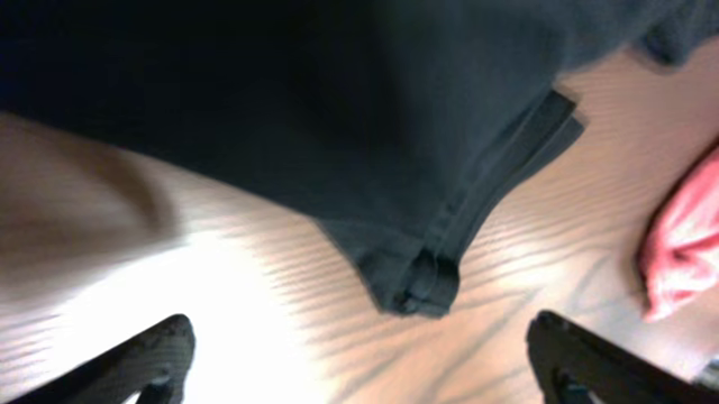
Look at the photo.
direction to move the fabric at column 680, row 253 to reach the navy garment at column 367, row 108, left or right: left
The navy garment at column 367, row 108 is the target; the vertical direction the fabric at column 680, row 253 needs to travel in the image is up.
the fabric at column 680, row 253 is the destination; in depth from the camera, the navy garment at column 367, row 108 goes farther
